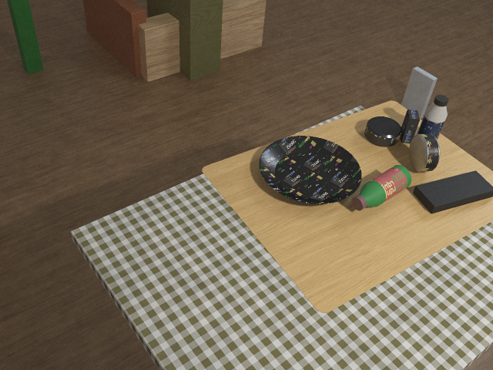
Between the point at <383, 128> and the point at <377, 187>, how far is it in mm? 240
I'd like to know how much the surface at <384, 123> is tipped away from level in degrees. 0
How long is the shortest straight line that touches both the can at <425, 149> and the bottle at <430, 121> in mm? 40
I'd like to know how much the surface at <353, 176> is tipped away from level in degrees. 30
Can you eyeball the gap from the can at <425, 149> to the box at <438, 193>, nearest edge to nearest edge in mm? 29
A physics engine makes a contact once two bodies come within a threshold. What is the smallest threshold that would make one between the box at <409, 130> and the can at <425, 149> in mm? 42
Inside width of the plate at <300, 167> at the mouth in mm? 222
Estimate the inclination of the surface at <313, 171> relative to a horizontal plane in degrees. 0
